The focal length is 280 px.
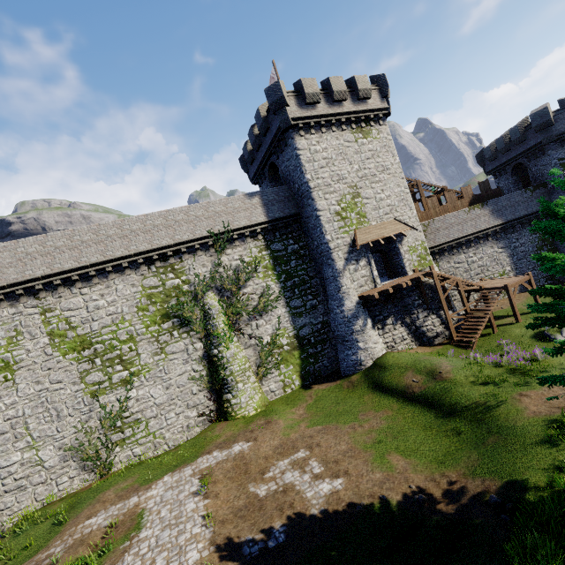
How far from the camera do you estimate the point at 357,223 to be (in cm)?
2295

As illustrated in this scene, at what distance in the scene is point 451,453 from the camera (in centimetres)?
1205

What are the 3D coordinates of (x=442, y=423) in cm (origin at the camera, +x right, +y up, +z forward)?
(789, -693, 1391)

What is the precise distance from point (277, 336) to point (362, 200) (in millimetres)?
13173

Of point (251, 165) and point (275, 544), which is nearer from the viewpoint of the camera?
point (275, 544)

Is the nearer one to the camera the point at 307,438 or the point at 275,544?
the point at 275,544

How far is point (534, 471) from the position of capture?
9219 millimetres

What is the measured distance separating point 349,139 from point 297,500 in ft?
80.6

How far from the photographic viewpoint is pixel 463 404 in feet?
46.1

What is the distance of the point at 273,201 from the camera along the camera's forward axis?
76.7ft

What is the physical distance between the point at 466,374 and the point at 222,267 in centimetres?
1734

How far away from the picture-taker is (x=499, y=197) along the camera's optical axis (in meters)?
28.5

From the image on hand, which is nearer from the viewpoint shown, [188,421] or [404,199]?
[188,421]

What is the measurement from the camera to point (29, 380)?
17.3 m

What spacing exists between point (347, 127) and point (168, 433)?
2720 cm

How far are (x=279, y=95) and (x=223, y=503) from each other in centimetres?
2525

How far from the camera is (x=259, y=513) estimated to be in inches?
465

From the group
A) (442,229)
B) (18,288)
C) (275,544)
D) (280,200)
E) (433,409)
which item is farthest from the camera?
(442,229)

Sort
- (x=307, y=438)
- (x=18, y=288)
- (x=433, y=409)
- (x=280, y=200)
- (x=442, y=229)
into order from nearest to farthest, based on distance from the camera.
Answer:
(x=433, y=409) → (x=307, y=438) → (x=18, y=288) → (x=280, y=200) → (x=442, y=229)

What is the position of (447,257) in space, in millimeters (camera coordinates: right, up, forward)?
(16546, 2529, 28391)

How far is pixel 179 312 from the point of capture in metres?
20.2

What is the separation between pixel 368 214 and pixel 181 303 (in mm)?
16399

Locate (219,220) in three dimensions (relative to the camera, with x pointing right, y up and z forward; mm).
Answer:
(-4860, 4792, 21750)
